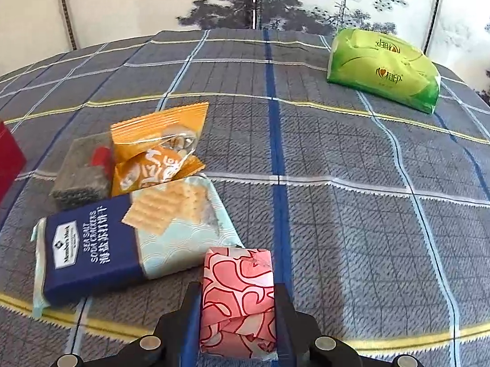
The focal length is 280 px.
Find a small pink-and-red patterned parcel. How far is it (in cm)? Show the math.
Position in the image: (239, 305)
Opposite edges: (201, 301), (274, 305)
Size in pixels = sqrt((274 - 201)**2 + (305 - 301)**2) = 73 px
Actual size ~ 2.8 cm
Distance = focal length * actual size / size in pixels = 280 * 2.8 / 73 = 10.7 cm
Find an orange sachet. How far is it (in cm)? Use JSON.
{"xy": [156, 157], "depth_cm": 15.5}
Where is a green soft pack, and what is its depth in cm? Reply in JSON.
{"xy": [385, 69], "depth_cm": 23.6}
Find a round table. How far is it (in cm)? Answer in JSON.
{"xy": [392, 229], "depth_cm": 15.7}
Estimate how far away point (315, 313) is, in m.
0.128
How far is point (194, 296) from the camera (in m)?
0.104
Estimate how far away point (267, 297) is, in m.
0.106
